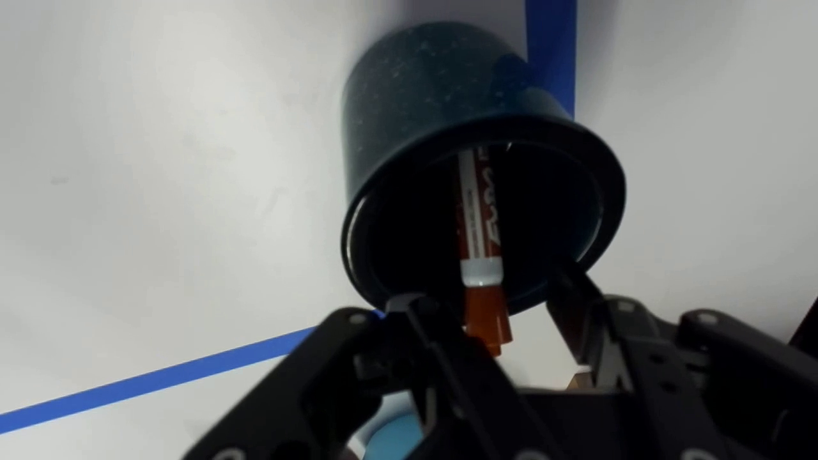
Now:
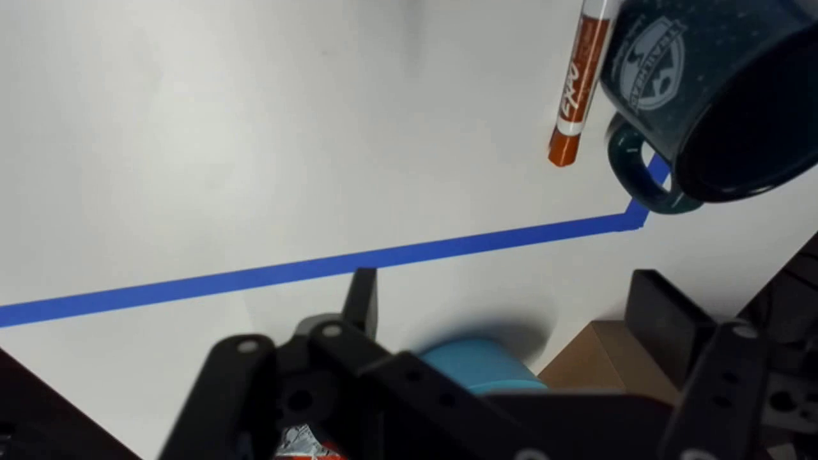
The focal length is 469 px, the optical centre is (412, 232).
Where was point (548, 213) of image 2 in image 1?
hidden
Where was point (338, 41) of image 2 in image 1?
[66, 167]
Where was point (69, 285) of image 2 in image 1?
out of view
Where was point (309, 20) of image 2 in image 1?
[20, 156]
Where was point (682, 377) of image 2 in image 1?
on the gripper
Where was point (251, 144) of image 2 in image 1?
[48, 274]
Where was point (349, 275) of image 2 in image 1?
[243, 368]
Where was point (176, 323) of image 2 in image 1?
[93, 430]
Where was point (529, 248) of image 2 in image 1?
hidden
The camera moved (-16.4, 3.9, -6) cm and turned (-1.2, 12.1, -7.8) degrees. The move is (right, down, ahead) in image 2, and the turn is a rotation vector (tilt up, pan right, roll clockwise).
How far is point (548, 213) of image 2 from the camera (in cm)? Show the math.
Same point in image 1: hidden, so can't triangulate
Depth by eye ≈ 38.7 cm
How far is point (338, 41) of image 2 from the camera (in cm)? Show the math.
Same point in image 1: (66, 167)
Lens distortion: small
Without the rotation = (66, 167) rotated by (1.2, -12.1, 7.8) degrees = (-104, 78)
Disparity in x = -104 - 338 = -442 px
Pixels from centre = -104 - 412 = -516 px
Depth = (focal length · move right - pixels from centre · move ahead) / disparity = (469 · (-16.4) - (-516) · (-6)) / (-442) = (-7691.6 - 3096) / (-442) = -10787.6 / (-442) = 24.4 cm
